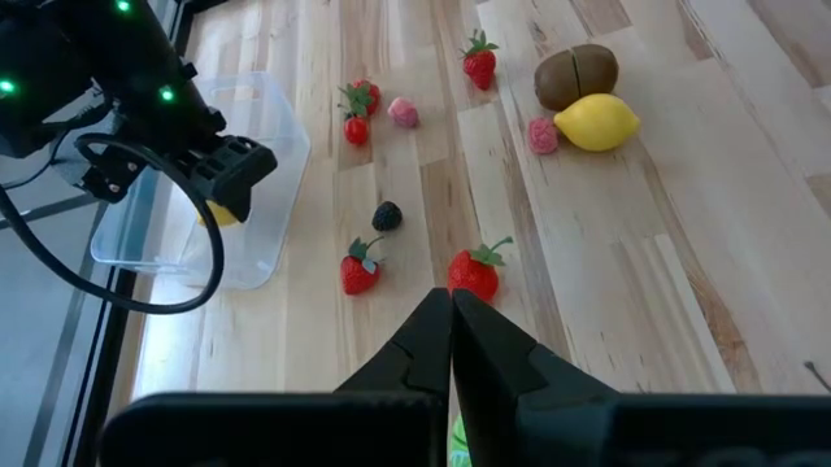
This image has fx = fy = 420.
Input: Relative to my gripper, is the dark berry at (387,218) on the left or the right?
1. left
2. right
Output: 1. left
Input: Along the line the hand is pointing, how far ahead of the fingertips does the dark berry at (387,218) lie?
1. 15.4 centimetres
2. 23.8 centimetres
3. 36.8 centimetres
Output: 2. 23.8 centimetres
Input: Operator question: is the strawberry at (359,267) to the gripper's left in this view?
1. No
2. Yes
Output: 2. Yes
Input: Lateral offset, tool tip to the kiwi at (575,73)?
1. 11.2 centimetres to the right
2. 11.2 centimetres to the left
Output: 1. 11.2 centimetres to the right
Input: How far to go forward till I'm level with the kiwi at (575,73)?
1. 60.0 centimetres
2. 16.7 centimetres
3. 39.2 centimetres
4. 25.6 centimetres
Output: 4. 25.6 centimetres
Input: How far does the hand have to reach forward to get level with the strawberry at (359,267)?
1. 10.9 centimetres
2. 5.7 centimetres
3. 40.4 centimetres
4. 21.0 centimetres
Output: 4. 21.0 centimetres
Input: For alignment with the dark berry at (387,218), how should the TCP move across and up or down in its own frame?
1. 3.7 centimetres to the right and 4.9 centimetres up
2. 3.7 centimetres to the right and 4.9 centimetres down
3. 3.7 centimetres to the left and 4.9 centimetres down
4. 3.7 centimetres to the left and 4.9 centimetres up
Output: 3. 3.7 centimetres to the left and 4.9 centimetres down
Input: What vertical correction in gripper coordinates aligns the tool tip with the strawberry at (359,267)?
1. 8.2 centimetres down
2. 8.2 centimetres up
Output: 1. 8.2 centimetres down
